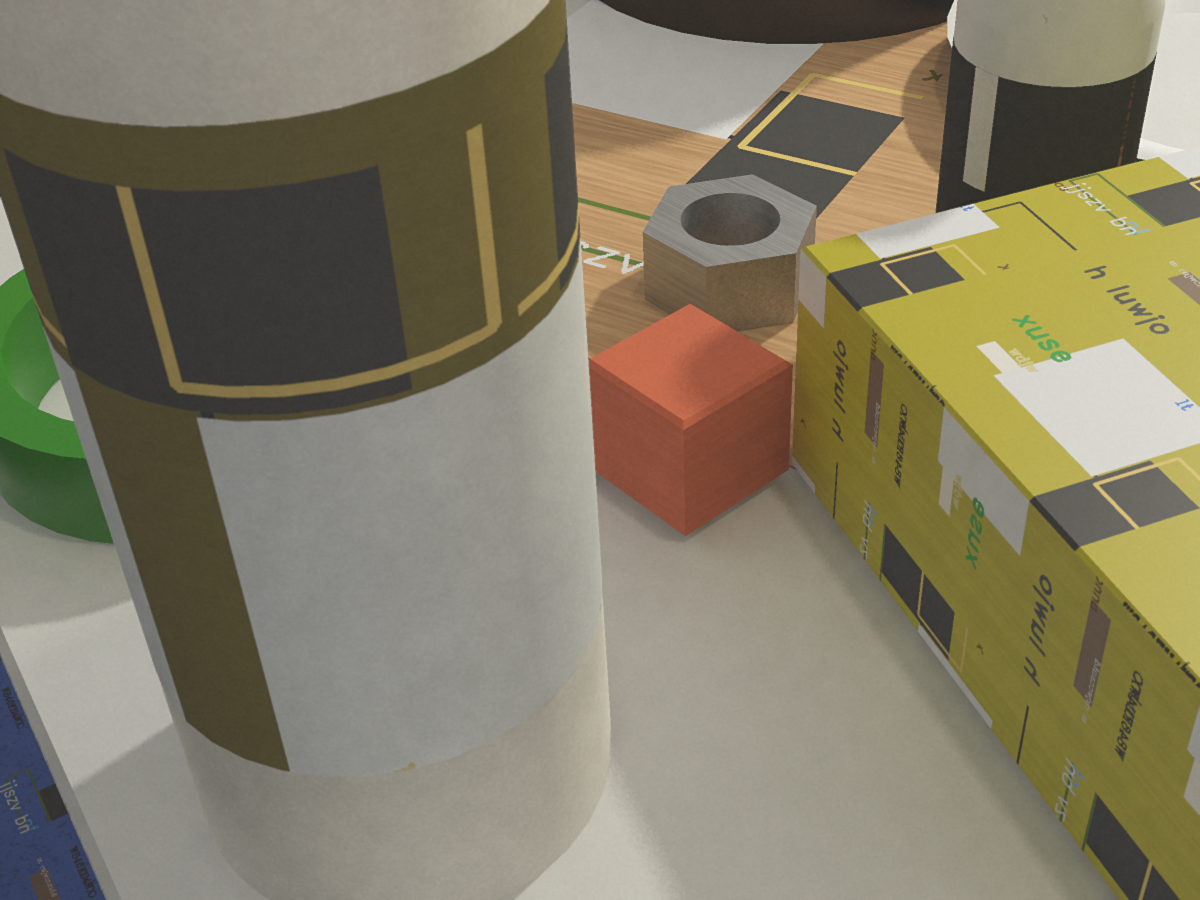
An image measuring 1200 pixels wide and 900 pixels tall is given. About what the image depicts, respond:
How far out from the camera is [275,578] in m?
0.217

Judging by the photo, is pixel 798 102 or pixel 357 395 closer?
pixel 357 395

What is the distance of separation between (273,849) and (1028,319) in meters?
0.163

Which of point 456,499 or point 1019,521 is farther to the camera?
point 1019,521

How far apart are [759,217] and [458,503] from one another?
0.210 m

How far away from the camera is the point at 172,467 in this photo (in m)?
0.208

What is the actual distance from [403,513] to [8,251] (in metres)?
0.273

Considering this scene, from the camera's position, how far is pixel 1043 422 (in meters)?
0.272

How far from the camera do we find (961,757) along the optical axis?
0.291 metres

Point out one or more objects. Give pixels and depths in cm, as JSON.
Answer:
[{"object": "cube", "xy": [690, 417], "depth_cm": 32.0}]

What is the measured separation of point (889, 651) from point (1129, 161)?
134 millimetres

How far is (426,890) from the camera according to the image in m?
0.263

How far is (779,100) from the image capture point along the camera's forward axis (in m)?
0.485

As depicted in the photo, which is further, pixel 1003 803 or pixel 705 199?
pixel 705 199

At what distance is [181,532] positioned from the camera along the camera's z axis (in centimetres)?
21.6

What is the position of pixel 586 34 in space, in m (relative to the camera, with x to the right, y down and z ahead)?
(-0.004, -0.136, 0.526)

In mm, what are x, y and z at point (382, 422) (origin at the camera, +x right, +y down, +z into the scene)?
(-27, -3, 202)

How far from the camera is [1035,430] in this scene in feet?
0.887
